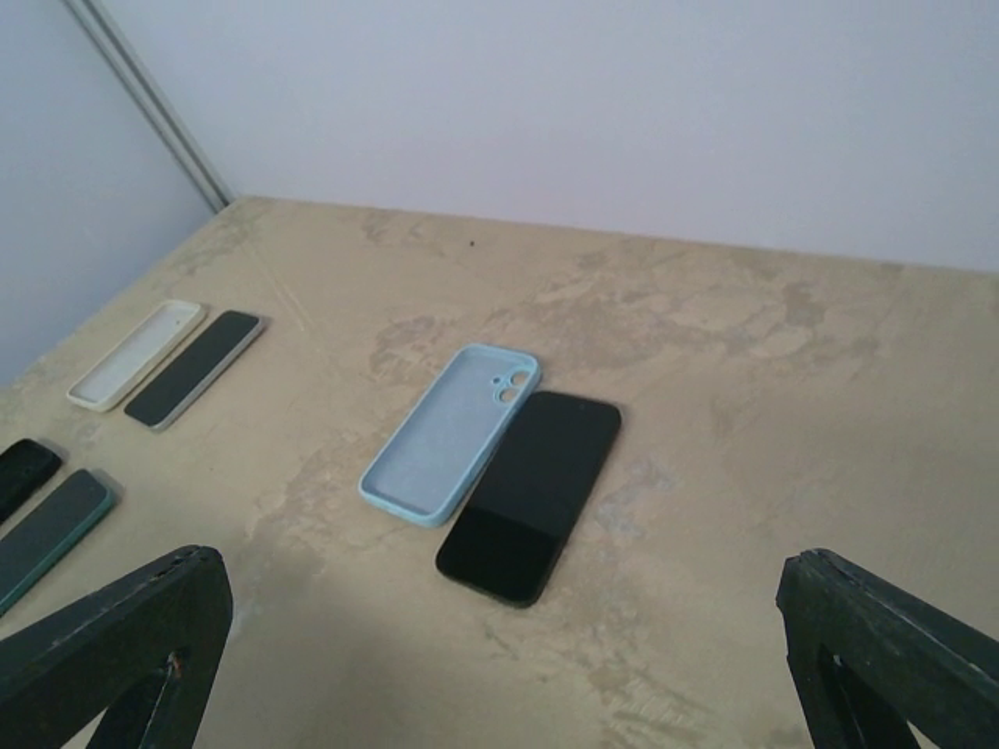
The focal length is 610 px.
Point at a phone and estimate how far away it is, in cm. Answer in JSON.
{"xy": [501, 550], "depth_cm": 36.5}
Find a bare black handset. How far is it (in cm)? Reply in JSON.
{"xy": [28, 464], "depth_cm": 56.2}
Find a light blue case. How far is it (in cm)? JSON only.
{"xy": [425, 468], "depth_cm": 42.9}
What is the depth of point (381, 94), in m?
0.59
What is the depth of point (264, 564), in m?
0.42
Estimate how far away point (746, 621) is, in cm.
30.6
